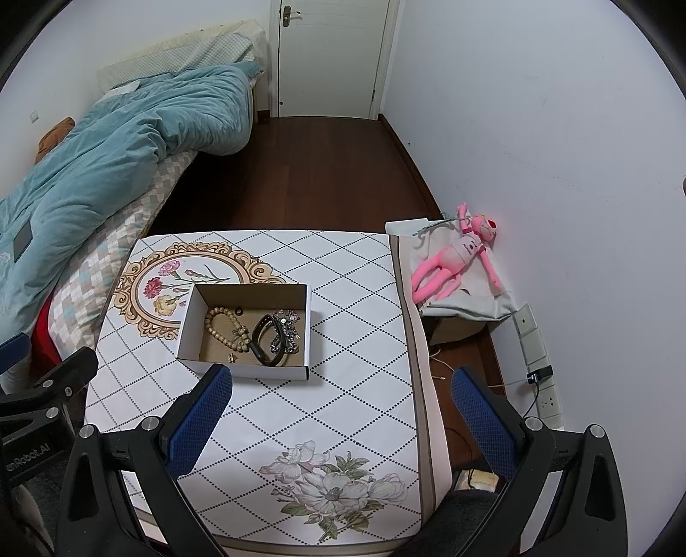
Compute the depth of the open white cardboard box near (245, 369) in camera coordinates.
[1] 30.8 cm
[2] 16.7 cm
1
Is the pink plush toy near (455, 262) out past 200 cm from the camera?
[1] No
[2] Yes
1
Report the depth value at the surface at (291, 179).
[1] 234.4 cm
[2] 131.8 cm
2
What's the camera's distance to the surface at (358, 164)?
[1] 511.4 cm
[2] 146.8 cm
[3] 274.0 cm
2
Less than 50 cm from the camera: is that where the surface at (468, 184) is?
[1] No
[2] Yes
1
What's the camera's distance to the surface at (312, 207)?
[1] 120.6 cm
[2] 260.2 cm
1
